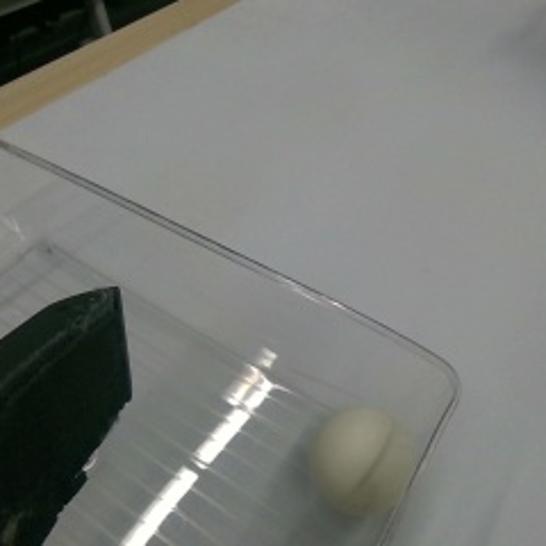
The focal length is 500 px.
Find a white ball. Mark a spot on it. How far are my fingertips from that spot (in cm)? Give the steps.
Where the fingertips would meet: pixel (367, 306), depth ~ 11.4 cm
White ball: pixel (362, 451), depth ~ 17.7 cm
Forward = object depth - fingertip depth = 17.7 - 11.4 = 6.3 cm
Right of the fingertips ~ 0.4 cm
Down from the fingertips ~ 5.7 cm
Total distance = sqrt(forward**2 + right**2 + down**2) = sqrt(6.3**2 + 0.4**2 + 5.7**2) = 8.5 cm
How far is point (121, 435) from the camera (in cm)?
22.4
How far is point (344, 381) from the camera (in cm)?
24.5
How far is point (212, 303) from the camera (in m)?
0.274
